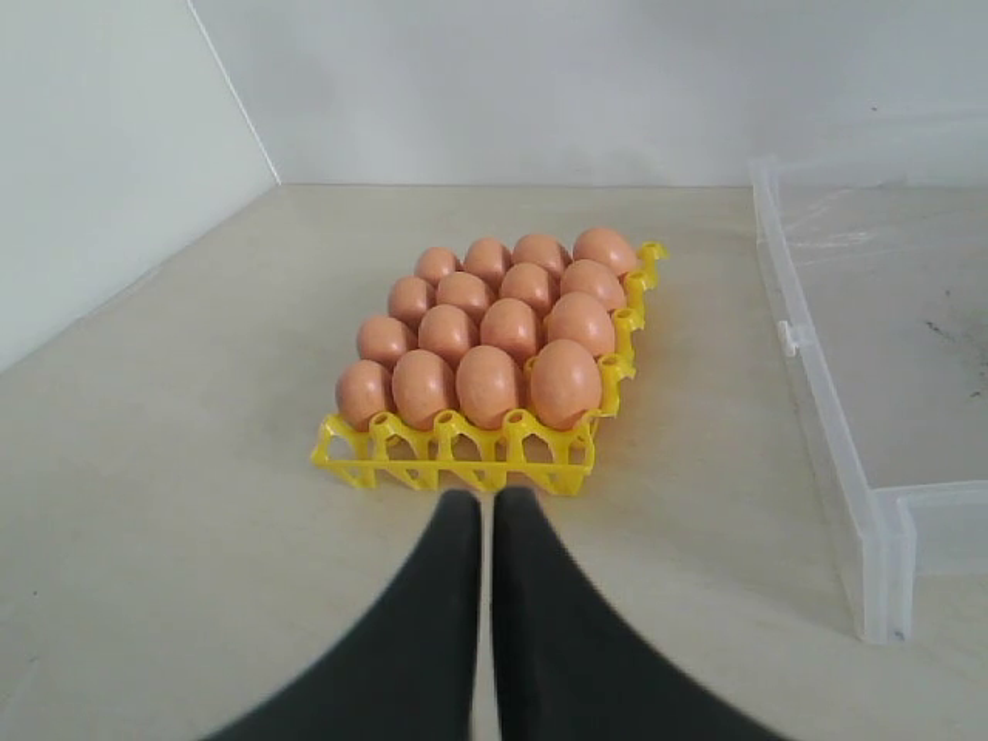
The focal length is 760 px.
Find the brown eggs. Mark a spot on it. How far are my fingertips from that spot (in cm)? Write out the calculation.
Where the fingertips would meet: at (488, 540), depth ≈ 12.0 cm
Brown eggs: at (562, 382), depth ≈ 45.0 cm
Forward = object depth - fingertip depth = 45.0 - 12.0 = 33.0 cm
Right of the fingertips ≈ 4.3 cm
Down from the fingertips ≈ -0.6 cm
Total distance = √(forward² + right² + down²) = √(33.0² + 4.3² + (-0.6)²) = 33.3 cm
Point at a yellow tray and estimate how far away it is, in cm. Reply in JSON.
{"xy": [463, 460], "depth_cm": 46.3}
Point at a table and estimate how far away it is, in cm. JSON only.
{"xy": [186, 511], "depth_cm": 55.5}
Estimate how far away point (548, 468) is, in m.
0.445
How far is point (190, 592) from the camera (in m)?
0.485
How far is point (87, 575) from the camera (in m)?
0.530
